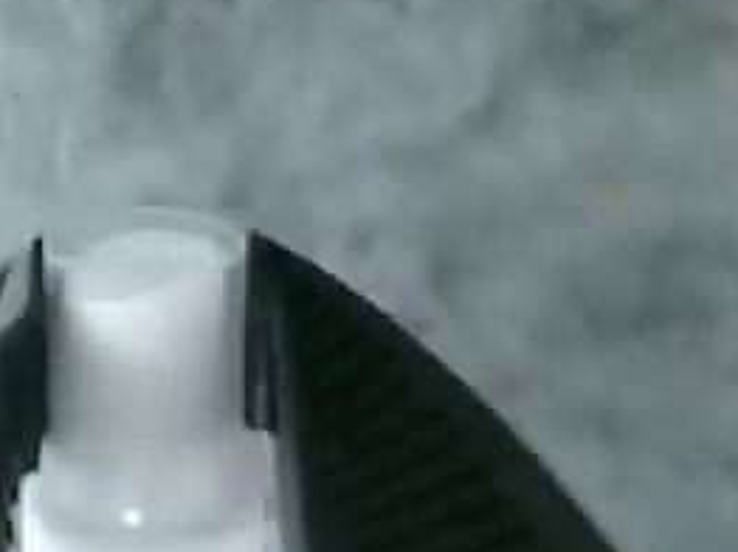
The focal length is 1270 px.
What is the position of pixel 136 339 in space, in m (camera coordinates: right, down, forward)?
(-0.023, 0.006, 0.123)

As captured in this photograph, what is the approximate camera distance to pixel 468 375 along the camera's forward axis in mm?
164

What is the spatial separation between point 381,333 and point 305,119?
3.9 centimetres

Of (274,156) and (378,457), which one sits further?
(274,156)

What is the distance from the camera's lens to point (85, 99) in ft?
0.48

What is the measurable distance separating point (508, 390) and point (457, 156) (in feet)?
0.10

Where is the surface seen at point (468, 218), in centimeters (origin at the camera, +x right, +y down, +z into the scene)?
(1.2, -0.7, 15.6)

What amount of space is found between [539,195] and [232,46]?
4.1 centimetres

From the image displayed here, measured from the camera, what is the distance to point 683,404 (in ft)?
0.55

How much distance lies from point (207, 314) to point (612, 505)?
2.78 inches

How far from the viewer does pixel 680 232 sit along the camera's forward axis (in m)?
0.16

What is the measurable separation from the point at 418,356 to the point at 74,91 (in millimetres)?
57

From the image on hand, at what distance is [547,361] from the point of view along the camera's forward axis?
0.538 ft

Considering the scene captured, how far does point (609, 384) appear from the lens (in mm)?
166

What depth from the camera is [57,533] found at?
0.429 feet

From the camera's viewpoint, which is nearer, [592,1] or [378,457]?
[378,457]

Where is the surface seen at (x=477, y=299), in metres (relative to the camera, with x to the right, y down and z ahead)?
(0.013, 0.003, 0.160)

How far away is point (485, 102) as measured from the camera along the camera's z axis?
15.1cm

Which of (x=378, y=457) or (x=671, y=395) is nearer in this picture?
(x=378, y=457)

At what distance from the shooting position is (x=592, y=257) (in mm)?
159

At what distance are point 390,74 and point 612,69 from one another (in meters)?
0.03
